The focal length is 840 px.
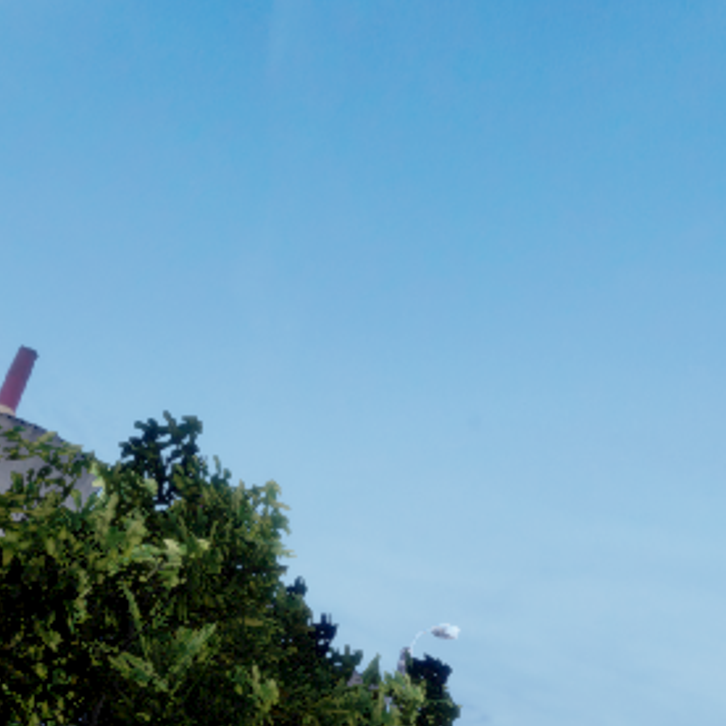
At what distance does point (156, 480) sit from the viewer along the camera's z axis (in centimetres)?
909

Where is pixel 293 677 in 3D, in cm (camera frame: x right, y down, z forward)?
(-119, 531, 1314)

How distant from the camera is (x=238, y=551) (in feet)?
27.4

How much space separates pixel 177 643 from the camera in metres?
9.00

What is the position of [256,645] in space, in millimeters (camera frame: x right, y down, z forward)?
(-1563, 4163, 11459)

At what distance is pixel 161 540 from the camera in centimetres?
779

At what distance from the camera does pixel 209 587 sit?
814 centimetres

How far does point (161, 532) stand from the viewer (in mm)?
8090

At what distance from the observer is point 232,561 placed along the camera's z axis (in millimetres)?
8346

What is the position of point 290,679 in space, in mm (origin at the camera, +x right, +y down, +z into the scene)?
(-1233, 5367, 13169)

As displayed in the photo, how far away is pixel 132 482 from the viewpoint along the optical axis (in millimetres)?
8089

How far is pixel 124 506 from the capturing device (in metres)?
8.43
